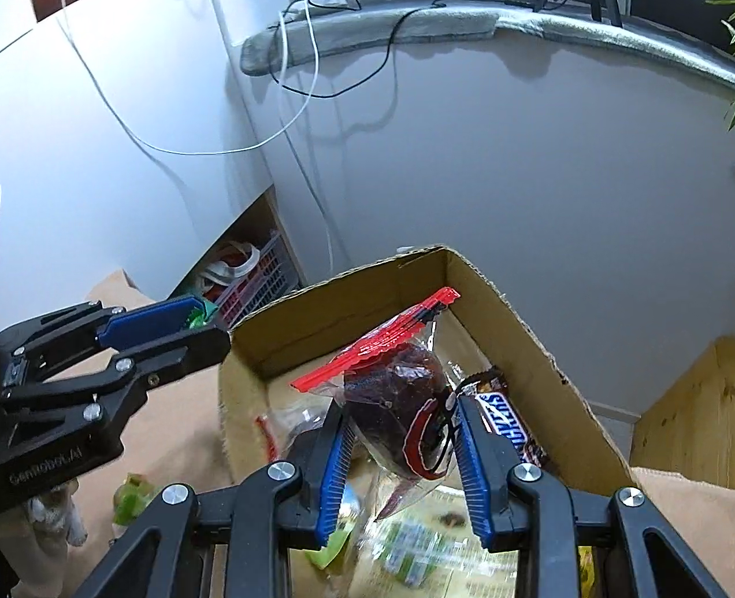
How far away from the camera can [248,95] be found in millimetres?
563

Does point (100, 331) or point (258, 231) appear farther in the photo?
point (258, 231)

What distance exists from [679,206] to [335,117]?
54.5cm

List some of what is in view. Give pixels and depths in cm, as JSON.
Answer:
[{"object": "basket", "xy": [259, 279], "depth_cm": 80.8}, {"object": "dark snack", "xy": [398, 388], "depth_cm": 9.9}]

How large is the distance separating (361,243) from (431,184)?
231 millimetres

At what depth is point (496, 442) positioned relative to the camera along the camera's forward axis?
8.7 cm

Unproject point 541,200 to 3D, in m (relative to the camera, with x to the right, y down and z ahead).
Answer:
(0.252, -0.148, 0.468)

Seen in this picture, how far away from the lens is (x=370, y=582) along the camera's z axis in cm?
13.2

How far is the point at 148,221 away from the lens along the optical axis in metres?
0.48

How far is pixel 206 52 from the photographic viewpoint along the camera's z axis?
45.6cm

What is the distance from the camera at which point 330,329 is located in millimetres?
253

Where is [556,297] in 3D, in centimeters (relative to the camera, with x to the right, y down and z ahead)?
(34.0, -0.5, 58.3)

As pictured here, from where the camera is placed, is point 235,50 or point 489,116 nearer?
point 489,116

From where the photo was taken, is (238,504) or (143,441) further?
(143,441)

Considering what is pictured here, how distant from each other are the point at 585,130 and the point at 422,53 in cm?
23.6

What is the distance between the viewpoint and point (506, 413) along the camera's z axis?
7.46 inches

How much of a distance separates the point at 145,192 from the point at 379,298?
45.0cm

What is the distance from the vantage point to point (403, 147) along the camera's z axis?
0.52 metres
